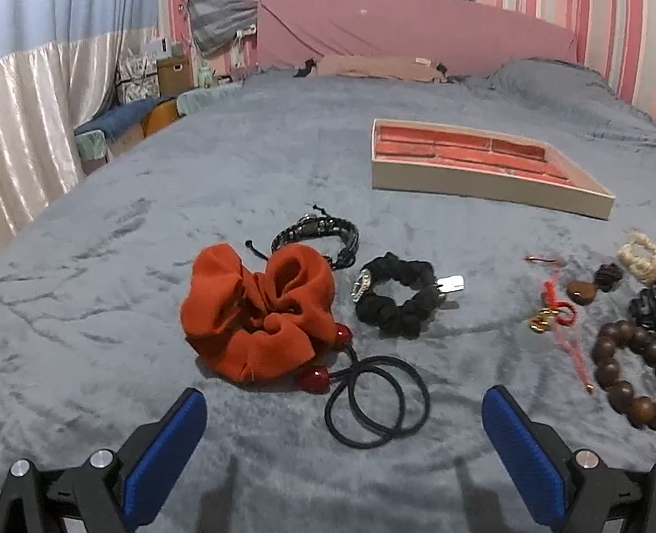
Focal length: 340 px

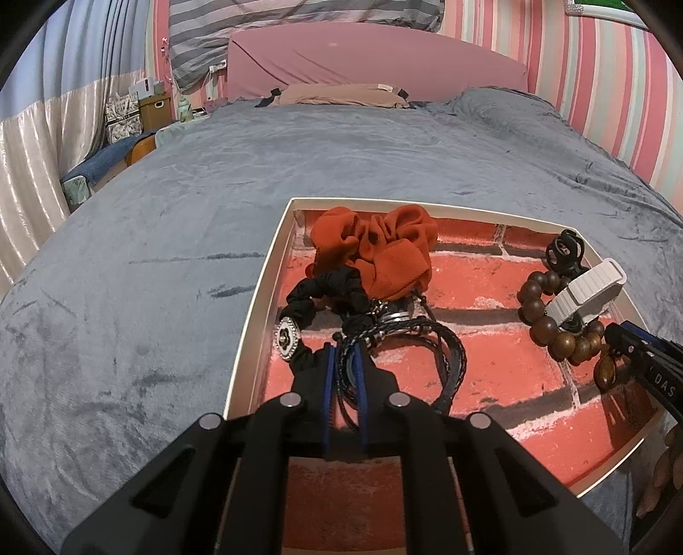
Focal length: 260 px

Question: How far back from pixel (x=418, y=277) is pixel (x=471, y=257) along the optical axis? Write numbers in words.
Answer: Six centimetres

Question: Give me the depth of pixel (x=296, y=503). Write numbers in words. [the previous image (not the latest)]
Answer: Twelve centimetres

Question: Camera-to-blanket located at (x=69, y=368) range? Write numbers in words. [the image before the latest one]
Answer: Eighteen centimetres

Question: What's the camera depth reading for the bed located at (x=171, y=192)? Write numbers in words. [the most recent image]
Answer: Thirty-two centimetres

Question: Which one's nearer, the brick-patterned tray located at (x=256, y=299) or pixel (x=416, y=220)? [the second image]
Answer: The brick-patterned tray located at (x=256, y=299)

